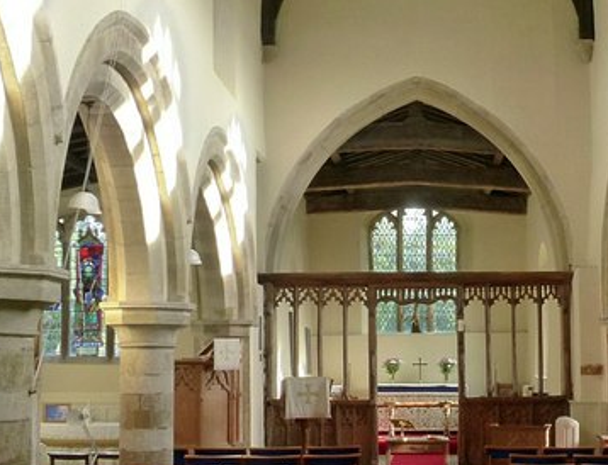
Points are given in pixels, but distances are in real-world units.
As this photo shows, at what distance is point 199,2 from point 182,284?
289cm

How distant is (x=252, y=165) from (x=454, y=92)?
9.04 ft

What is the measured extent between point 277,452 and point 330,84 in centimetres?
661

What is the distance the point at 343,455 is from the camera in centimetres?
1110

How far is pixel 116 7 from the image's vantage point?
956 cm

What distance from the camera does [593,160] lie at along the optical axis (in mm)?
16322

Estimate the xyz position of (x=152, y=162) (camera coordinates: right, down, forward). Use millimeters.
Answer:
(-1241, -583, 11134)

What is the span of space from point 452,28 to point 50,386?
818 cm

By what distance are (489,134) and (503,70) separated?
86 cm

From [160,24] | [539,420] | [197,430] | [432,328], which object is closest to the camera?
[160,24]

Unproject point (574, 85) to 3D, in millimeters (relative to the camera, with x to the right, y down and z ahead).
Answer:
(3410, -1850, 16602)

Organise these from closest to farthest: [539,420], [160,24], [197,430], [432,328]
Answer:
1. [160,24]
2. [197,430]
3. [539,420]
4. [432,328]

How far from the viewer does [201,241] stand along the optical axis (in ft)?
47.9

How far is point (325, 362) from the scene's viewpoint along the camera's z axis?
26321 mm

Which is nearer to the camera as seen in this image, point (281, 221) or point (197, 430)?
point (197, 430)

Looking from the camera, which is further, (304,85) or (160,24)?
(304,85)

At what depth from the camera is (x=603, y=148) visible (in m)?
15.5

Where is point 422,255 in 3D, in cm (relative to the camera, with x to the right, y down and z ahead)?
(236, 46, 2669)

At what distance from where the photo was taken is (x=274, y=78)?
17016 mm

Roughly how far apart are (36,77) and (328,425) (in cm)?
934

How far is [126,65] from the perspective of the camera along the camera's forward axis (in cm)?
1012

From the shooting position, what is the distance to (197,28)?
12699mm

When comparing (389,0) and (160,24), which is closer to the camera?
(160,24)
